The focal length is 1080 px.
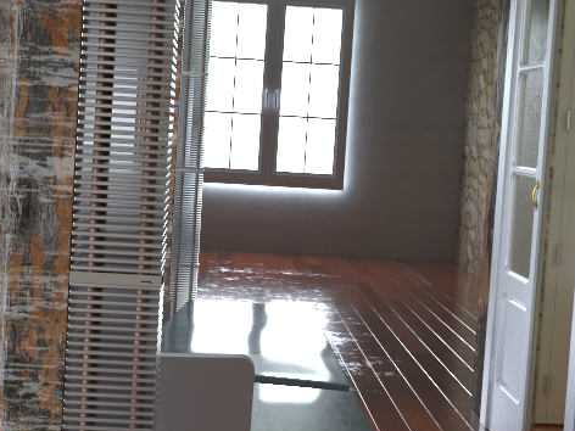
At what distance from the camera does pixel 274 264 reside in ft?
33.2

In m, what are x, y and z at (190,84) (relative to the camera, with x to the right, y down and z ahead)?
(-0.40, -0.54, 4.40)

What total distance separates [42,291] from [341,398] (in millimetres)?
1319

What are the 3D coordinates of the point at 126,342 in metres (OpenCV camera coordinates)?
(-0.20, 0.16, 1.35)

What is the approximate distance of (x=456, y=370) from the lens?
603cm

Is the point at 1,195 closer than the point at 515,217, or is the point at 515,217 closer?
the point at 1,195

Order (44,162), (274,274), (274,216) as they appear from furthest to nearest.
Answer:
(274,216) → (274,274) → (44,162)

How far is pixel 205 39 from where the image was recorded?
439cm

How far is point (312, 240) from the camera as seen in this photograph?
439 inches

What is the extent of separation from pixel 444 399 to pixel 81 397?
4.18m

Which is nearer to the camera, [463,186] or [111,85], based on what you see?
[111,85]

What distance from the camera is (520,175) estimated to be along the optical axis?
4.59 metres

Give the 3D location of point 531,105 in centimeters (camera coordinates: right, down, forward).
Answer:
(101, -46, 449)

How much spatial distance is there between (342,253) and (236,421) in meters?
9.44

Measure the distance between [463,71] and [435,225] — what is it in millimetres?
1618

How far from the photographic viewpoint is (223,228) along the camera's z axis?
1108cm

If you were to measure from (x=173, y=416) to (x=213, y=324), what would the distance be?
5.36 ft

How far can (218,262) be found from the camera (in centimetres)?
1003

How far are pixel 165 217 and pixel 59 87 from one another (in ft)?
0.69

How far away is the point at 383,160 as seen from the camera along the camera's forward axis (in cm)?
1112

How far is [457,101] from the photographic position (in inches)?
438

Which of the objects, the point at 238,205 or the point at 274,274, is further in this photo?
the point at 238,205

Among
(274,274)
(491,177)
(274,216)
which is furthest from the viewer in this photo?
(274,216)
